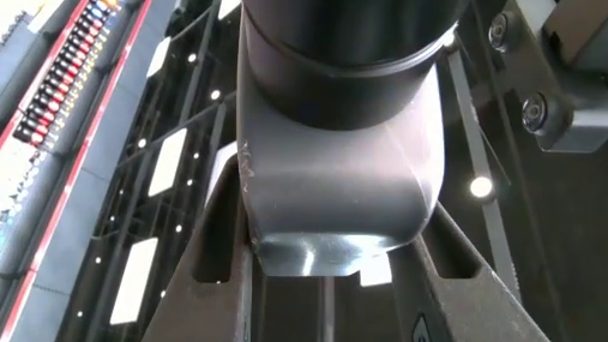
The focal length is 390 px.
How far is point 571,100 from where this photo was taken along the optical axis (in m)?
0.191

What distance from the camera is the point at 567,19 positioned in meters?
0.207

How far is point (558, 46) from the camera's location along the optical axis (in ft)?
0.697

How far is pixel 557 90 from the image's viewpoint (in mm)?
197

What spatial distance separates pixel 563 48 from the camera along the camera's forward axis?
20.8 centimetres
